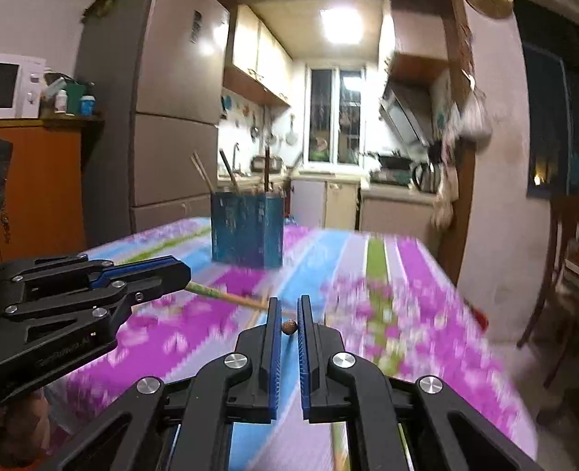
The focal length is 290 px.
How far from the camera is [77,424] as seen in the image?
0.14m

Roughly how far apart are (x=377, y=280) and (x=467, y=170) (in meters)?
1.12

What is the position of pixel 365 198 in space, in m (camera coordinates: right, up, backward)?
(0.448, 0.216, -1.627)

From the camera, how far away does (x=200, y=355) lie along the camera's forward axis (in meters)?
0.27

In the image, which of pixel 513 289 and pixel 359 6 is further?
pixel 359 6

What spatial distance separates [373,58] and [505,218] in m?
2.72

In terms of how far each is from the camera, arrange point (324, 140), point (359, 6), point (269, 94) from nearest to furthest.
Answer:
point (359, 6) < point (269, 94) < point (324, 140)

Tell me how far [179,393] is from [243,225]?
0.45m

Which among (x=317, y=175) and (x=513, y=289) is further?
(x=317, y=175)

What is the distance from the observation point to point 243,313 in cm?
35.9

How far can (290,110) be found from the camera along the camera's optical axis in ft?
11.20

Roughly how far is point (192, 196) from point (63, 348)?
1233 mm

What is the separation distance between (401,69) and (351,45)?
1.38 m

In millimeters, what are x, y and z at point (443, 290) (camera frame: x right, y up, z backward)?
(263, -94, -432)

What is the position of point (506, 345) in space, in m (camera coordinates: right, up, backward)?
(1.310, -0.672, -1.258)

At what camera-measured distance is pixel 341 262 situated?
0.57 meters

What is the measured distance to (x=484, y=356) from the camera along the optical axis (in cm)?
24.7

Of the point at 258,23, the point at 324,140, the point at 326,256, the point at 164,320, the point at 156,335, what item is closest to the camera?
the point at 156,335

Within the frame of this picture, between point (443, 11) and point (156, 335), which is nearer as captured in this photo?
point (156, 335)

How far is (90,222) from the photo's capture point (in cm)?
105.4

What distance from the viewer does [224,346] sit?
0.29m

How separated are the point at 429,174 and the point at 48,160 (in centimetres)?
195.9

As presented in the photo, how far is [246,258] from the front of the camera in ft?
1.72
